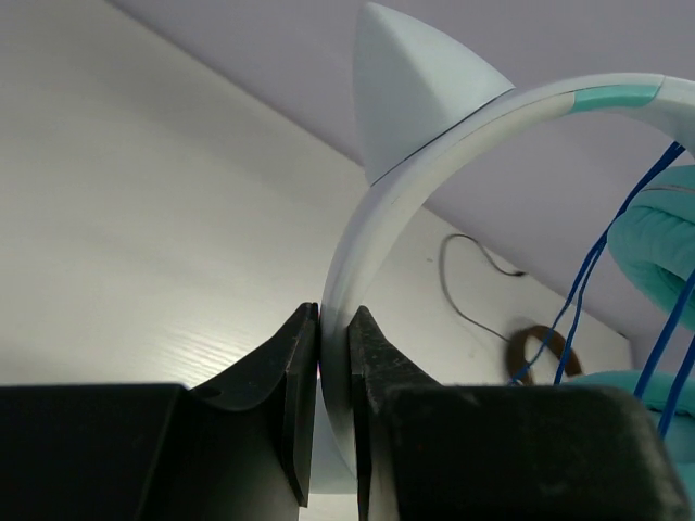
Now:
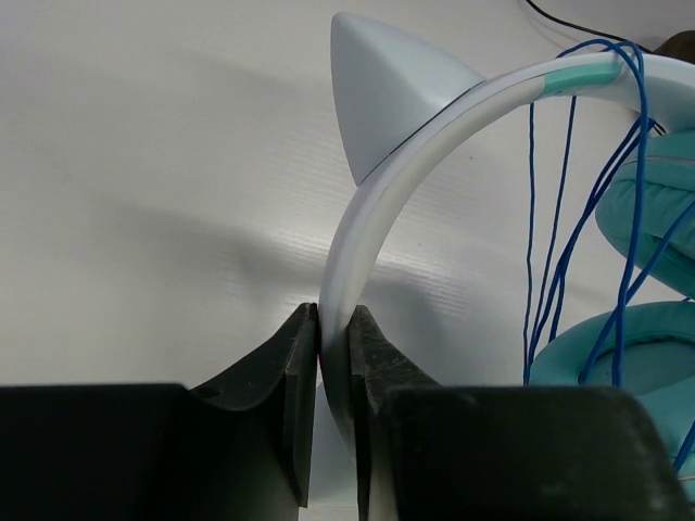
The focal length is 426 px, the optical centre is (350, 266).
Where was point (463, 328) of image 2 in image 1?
out of view
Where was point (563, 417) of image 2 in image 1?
on the gripper
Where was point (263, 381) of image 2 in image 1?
on the gripper
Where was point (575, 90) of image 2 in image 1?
moved
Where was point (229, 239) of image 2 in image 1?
hidden
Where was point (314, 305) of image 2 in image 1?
on the gripper
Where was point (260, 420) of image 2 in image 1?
on the gripper
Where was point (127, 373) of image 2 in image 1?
out of view
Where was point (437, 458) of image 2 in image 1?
on the gripper
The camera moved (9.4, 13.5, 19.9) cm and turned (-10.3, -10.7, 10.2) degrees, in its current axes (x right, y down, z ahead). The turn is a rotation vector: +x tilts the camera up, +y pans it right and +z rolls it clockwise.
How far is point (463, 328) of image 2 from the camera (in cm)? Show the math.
Same point in image 1: out of view, so can't triangulate
Estimated depth ≈ 26.4 cm
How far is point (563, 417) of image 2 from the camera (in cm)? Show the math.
Same point in image 1: it moves with the camera, so can't triangulate
Estimated depth ≈ 3.2 cm
